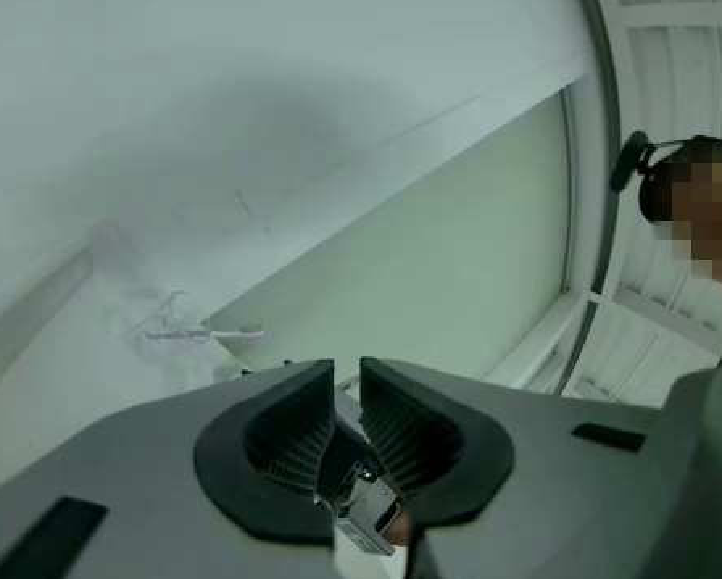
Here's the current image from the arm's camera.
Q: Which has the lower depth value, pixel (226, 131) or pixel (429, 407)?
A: That's pixel (429, 407).
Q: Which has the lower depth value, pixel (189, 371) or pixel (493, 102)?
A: That's pixel (189, 371).
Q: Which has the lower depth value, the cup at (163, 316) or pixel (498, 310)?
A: That's the cup at (163, 316).
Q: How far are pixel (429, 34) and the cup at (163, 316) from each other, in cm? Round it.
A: It's about 68 cm.
